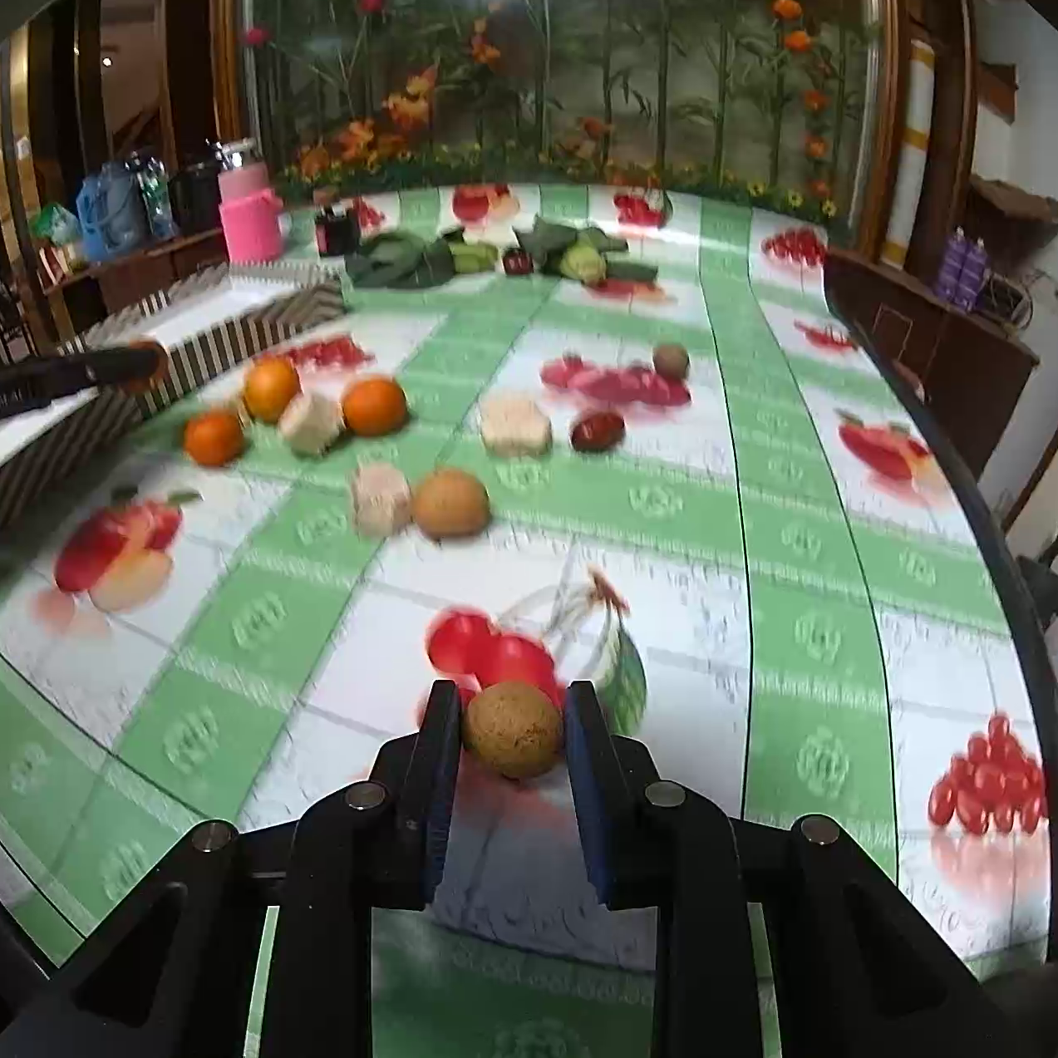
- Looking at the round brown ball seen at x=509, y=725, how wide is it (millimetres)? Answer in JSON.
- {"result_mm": 25}
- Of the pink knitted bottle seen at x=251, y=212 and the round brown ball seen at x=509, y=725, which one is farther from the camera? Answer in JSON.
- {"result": "pink knitted bottle"}
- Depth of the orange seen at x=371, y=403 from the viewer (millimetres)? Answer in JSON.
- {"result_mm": 229}
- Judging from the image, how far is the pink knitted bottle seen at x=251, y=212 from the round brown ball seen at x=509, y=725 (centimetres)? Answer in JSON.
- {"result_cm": 70.7}
